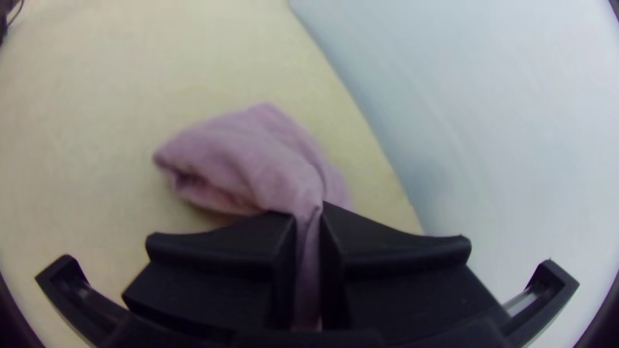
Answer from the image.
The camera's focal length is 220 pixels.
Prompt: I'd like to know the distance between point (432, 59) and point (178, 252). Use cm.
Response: Approximately 35.5cm

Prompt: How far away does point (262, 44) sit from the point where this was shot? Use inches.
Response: Approximately 12.2in

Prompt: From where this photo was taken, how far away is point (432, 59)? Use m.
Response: Approximately 0.277m

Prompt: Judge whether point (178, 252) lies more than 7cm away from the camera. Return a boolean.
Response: False

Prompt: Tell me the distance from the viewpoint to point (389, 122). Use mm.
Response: Approximately 344mm

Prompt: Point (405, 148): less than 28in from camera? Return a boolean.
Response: True

